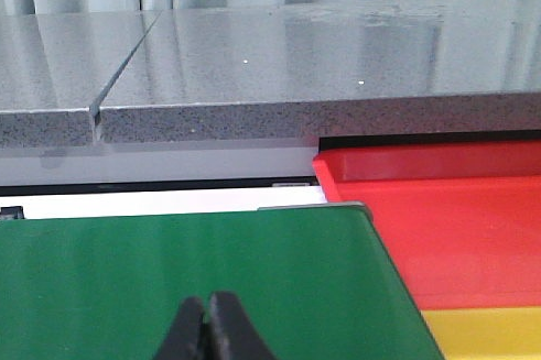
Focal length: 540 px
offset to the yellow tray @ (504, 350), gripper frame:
7 in to the right, 6 in down, 7 in forward
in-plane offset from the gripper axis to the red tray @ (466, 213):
9 in to the right, 5 in down
